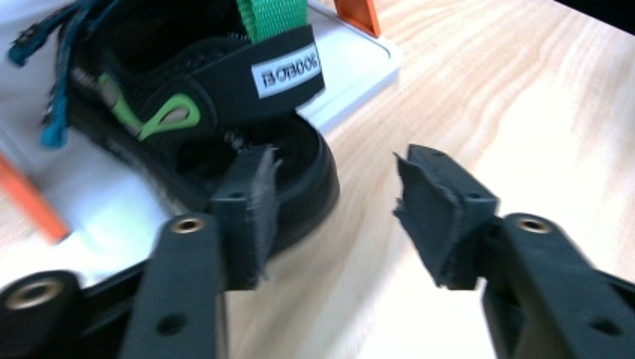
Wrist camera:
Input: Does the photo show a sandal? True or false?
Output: True
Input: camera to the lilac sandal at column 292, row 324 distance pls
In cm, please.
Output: I can't tell, because I don't see any lilac sandal.
